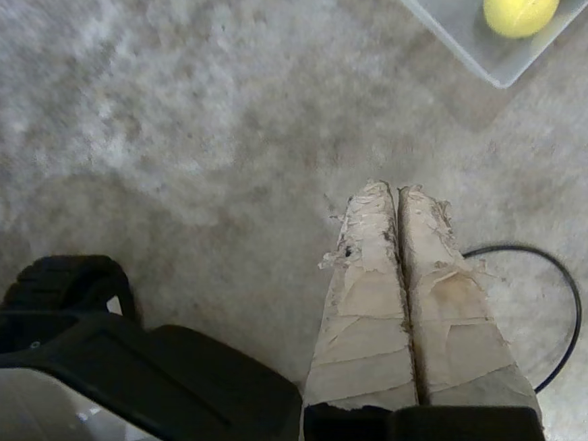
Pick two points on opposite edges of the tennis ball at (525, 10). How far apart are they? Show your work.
Physical size ≈ 6.3 cm
Edge pixels: (483, 10), (555, 10)
Apparent size = 555 - 483 = 72 px
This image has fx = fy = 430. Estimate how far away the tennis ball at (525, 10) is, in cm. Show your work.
Distance = focal length × physical size / apparent size = 430 × 6.3 / 72 = 37.6 cm
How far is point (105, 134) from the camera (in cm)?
48.1
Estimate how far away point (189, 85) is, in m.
0.464
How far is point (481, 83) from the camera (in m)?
0.452
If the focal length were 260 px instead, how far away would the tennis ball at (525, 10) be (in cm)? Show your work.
Distance = focal length × physical size / apparent size = 260 × 6.3 / 72 = 22.8 cm
